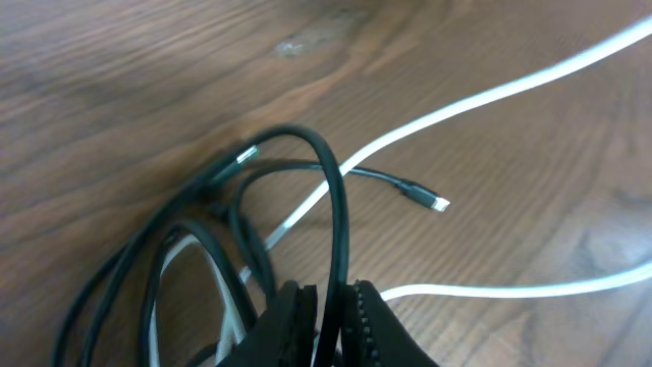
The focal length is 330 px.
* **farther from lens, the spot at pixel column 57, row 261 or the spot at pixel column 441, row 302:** the spot at pixel column 441, row 302
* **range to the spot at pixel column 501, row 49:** 0.28 metres
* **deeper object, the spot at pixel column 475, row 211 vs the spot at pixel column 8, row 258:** the spot at pixel column 475, row 211
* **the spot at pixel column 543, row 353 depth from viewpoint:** 0.19 metres
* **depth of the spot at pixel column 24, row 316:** 0.14 metres
